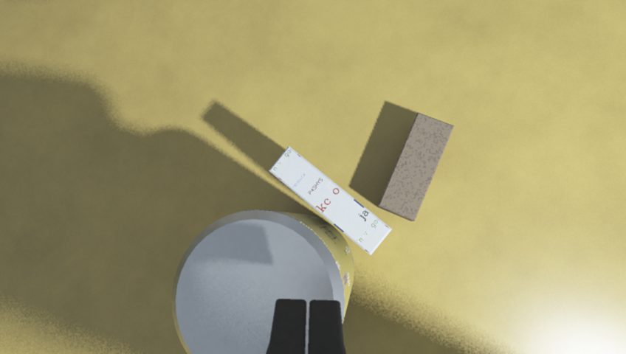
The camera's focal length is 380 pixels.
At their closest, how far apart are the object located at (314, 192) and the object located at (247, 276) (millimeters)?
6

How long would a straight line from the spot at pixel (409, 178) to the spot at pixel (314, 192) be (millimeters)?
77

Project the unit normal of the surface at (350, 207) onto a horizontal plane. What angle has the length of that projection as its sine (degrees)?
0

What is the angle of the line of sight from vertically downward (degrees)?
11

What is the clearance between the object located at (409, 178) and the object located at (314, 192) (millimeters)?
7

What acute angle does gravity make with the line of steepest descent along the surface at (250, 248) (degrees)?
90

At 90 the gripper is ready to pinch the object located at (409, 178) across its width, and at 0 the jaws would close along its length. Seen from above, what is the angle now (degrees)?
68

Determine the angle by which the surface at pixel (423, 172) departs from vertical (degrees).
90

